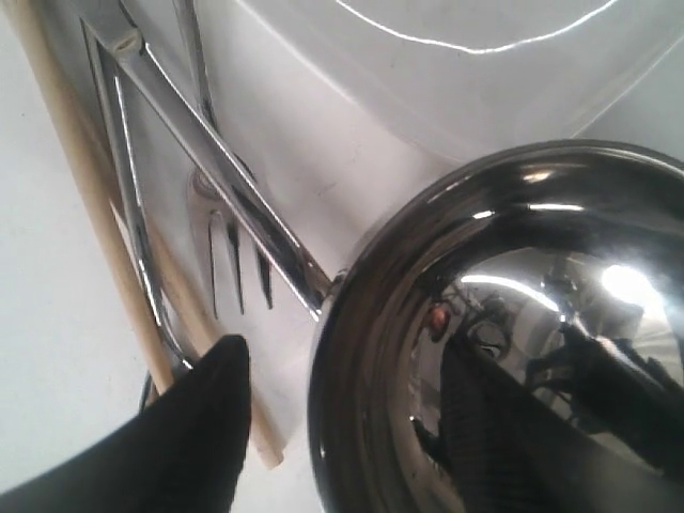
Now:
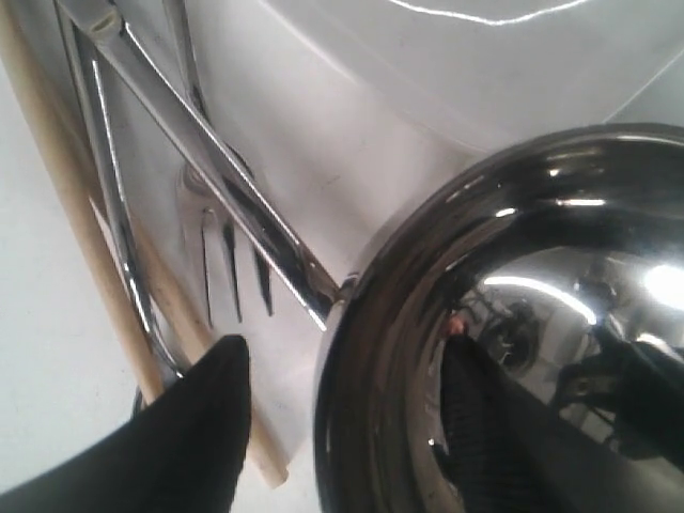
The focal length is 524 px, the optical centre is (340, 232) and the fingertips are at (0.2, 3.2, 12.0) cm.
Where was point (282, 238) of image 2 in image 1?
[283, 240]
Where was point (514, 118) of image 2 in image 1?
[492, 133]
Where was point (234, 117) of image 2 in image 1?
[241, 129]
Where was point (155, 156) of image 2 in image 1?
[169, 163]
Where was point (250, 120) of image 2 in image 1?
[256, 132]
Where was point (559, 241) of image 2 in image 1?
[526, 242]
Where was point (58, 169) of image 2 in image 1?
[82, 172]
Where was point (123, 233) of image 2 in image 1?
[139, 232]
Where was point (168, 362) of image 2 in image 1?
[176, 351]
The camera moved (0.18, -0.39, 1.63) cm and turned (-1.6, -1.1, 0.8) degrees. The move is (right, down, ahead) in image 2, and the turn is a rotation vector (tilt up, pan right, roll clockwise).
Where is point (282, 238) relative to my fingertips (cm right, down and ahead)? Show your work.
Same point in image 1: (283, 240)
Lens distortion: small
With the camera's turn undone = (283, 240) rotated by (1.6, 1.1, -0.8) degrees = (293, 226)
Disparity in y = 226 - 238 = -12 px
Pixels from centre = 226 - 232 = -6 px
Depth = (focal length · move down - pixels from centre · move ahead) / disparity = (524 · (-0.39) - (-6) · 1.63) / (-12) = (-204.36 - (-9.78)) / (-12) = -194.58 / (-12) = 16.2 cm
Right of the camera = (x - centre x) · depth / focal length = (282 - 340) · 16.2 / 524 = -1.8 cm
Down from the camera = (y - centre y) · depth / focal length = (238 - 232) · 16.2 / 524 = 0.2 cm
Offset = (right, down, depth) - fingertips = (-1.8, 0.2, 16.2) - (0.2, 3.2, 12.0) = (-2.0, -3.0, 4.2) cm
Between the fingers? no
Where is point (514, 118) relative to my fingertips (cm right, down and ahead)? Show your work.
Same point in image 1: (492, 133)
Lens distortion: small, but the parallax is too slight for a reliable depth
Estimated depth ≈ 15.9 cm
Right of the camera = (x - centre x) · depth / focal length = (514 - 340) · 15.9 / 524 = 5.3 cm
Down from the camera = (y - centre y) · depth / focal length = (118 - 232) · 15.9 / 524 = -3.5 cm
Offset = (right, down, depth) - fingertips = (5.3, -3.5, 15.9) - (0.2, 3.2, 12.0) = (5.1, -6.7, 3.9) cm
Between the fingers? no
